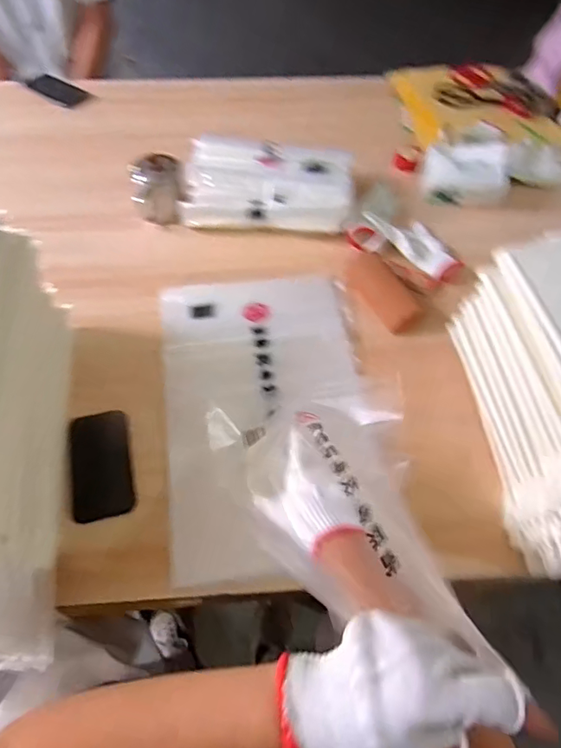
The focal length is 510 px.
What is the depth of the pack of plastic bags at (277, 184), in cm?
92.5
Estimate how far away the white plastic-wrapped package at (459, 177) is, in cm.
96.7
